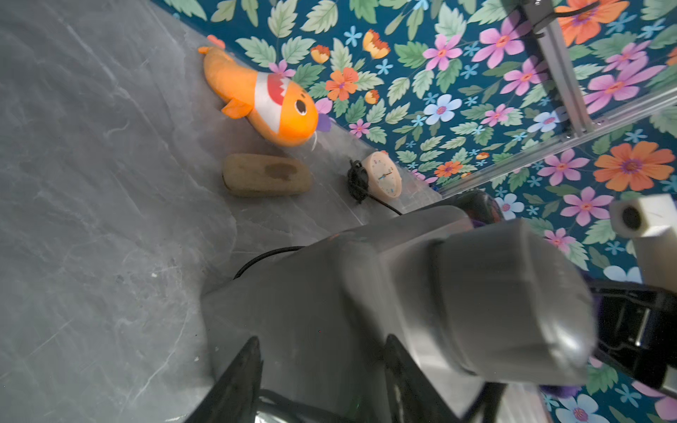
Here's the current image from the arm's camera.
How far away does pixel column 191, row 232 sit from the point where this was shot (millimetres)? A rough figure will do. 314 millimeters
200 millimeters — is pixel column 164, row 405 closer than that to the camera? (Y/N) N
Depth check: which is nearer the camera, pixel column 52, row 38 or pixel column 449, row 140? pixel column 52, row 38
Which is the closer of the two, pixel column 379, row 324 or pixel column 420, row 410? pixel column 420, row 410
